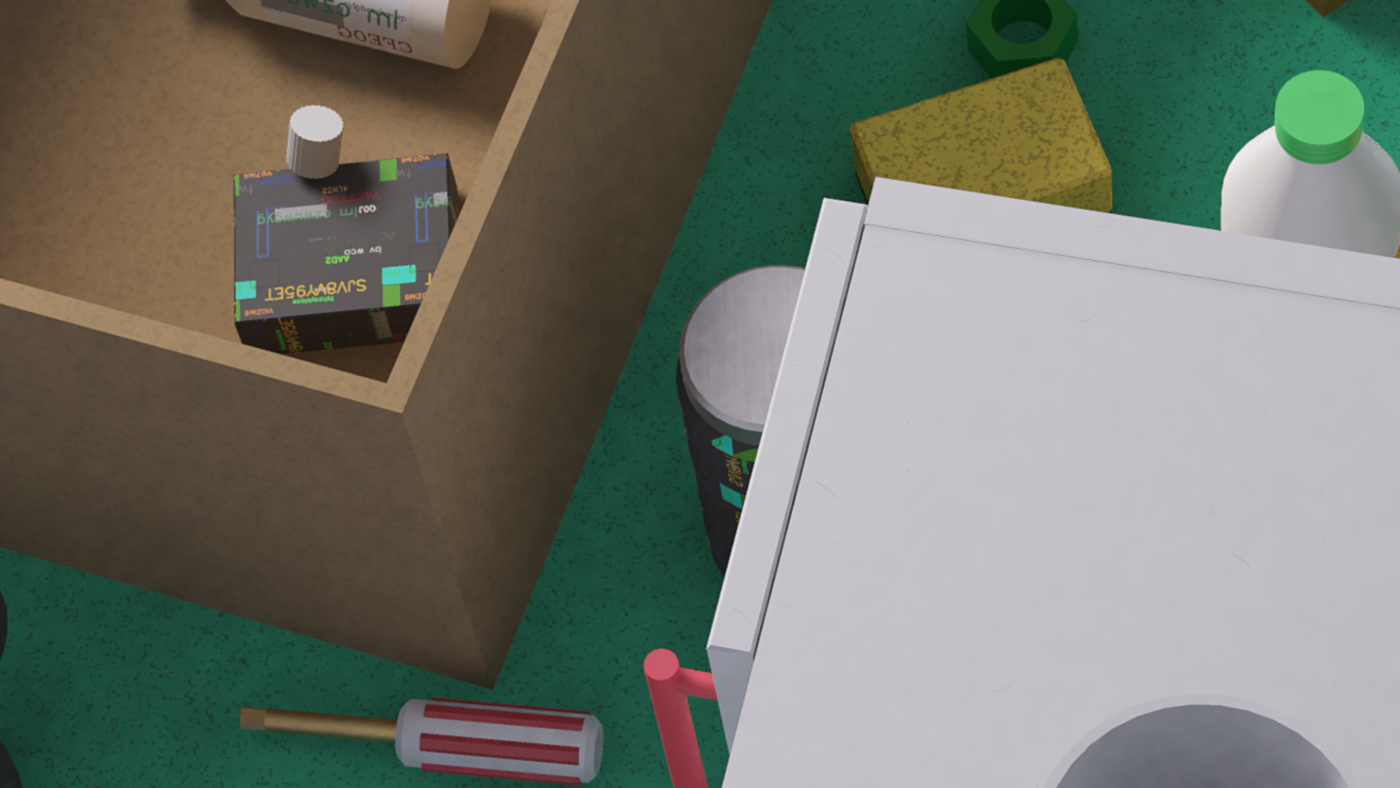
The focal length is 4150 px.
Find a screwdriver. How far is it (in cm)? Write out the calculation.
Location: (464, 737)
Opposite edges: (239, 717), (602, 750)
Span in the image = sqrt((602 - 239)**2 + (750 - 717)**2) = 364 px
True span ~ 13.8 cm
Distance = focal length * true span / span in the image = 4150 * 13.8 / 364 = 157.3 cm
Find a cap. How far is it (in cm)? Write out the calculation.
Location: (314, 142)
Opposite edges: (310, 177), (318, 106)
Span in the image = sqrt((318 - 310)**2 + (177 - 106)**2) = 71 px
True span ~ 2.8 cm
Distance = focal length * true span / span in the image = 4150 * 2.8 / 71 = 163.7 cm
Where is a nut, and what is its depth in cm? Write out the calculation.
Location: (1020, 55)
Opposite edges: (967, 39), (1077, 39)
Span in the image = 1077 - 967 = 110 px
True span ~ 4.4 cm
Distance = focal length * true span / span in the image = 4150 * 4.4 / 110 = 166.0 cm
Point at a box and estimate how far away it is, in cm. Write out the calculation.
Location: (339, 252)
Opposite edges: (337, 168), (354, 346)
Span in the image = sqrt((354 - 337)**2 + (346 - 168)**2) = 179 px
True span ~ 7.2 cm
Distance = focal length * true span / span in the image = 4150 * 7.2 / 179 = 166.9 cm
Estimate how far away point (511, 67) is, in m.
1.69
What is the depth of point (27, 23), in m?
1.72
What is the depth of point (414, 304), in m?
1.61
